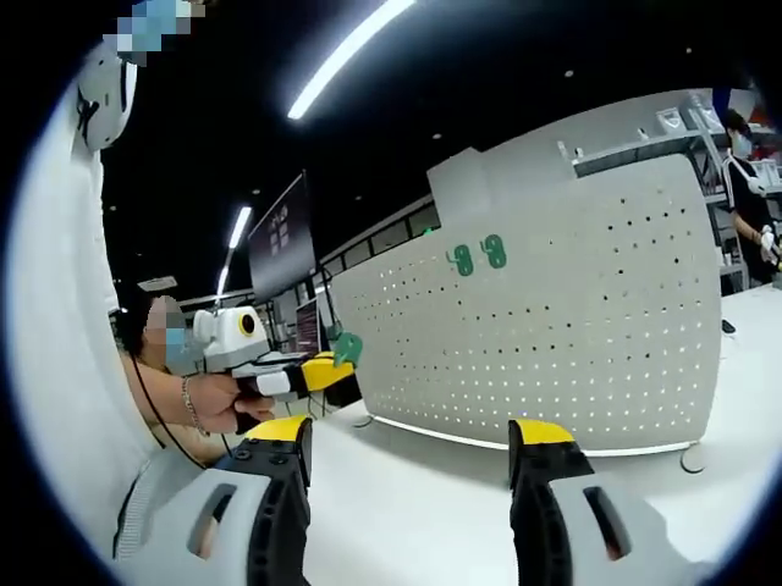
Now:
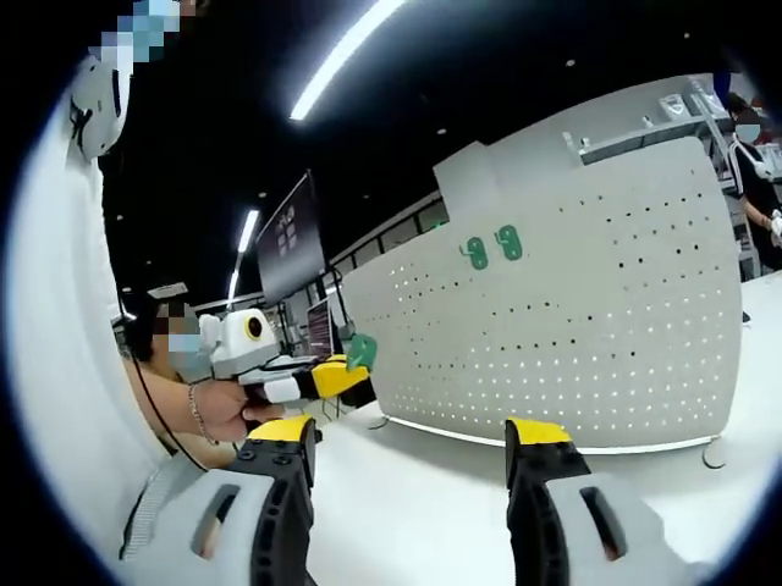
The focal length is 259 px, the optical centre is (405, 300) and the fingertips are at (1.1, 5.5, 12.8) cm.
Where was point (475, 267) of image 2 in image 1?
[461, 274]
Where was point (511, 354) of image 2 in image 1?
[493, 357]
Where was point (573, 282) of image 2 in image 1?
[555, 290]
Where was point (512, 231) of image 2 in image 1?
[497, 240]
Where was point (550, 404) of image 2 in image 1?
[529, 406]
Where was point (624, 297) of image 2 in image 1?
[604, 306]
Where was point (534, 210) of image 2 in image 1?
[520, 221]
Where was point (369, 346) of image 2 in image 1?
[355, 344]
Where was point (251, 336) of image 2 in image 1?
[244, 332]
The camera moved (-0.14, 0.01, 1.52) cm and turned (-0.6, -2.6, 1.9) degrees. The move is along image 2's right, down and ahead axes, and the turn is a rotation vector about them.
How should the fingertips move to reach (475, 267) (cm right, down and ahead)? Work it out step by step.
Same point in image 1: (461, 274)
Lens distortion: small
With the camera's turn undone = (461, 274) rotated by (0.6, 2.6, -1.9) degrees = (473, 269)
Shift in x = 473 − 475 = -2 px, too small to triangulate
Depth ≈ 34.8 cm
Right of the camera ≈ 9.7 cm
Down from the camera ≈ -4.5 cm
Offset = (right, down, depth) − fingertips = (9.7, -4.5, 34.8) − (1.1, 5.5, 12.8) = (8.6, -10.0, 22.0) cm
Between the fingers? no
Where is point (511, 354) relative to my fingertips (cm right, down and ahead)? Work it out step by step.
Same point in image 1: (493, 357)
Lens distortion: small
With the camera's turn undone = (493, 357) rotated by (0.6, 2.6, -1.9) degrees = (508, 352)
Shift in x = 508 − 511 = -3 px, too small to triangulate
Depth ≈ 33.3 cm
Right of the camera ≈ 14.7 cm
Down from the camera ≈ 7.6 cm
Offset = (right, down, depth) − fingertips = (14.7, 7.6, 33.3) − (1.1, 5.5, 12.8) = (13.6, 2.1, 20.5) cm
Between the fingers? no
